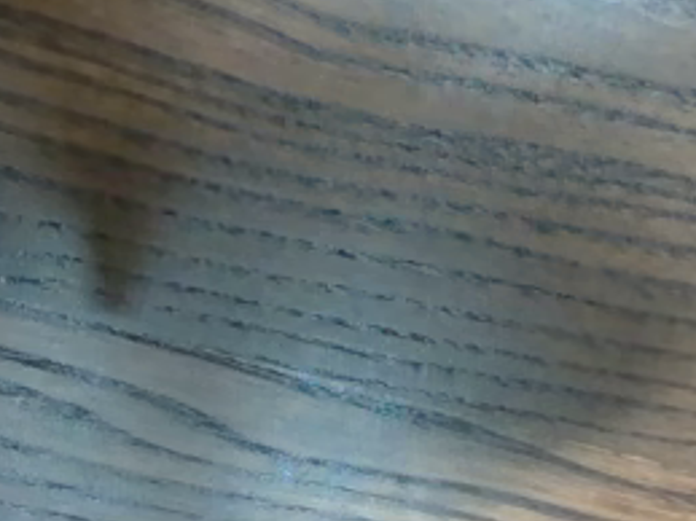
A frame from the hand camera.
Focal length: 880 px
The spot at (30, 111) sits 11 cm from the camera.
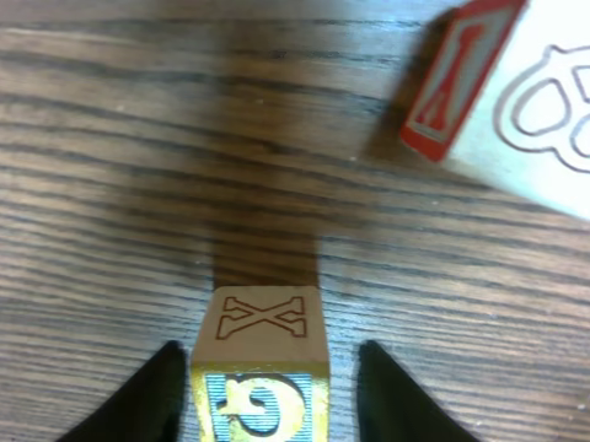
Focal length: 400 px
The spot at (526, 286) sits 11 cm from the camera.
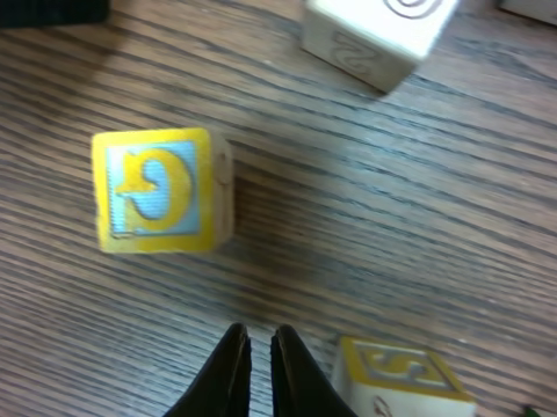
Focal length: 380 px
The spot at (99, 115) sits 12 cm from the camera.
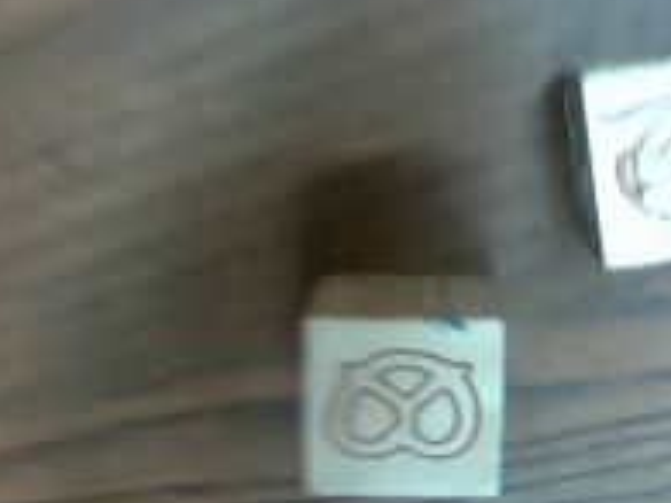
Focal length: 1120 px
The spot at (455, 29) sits 19 cm from the camera.
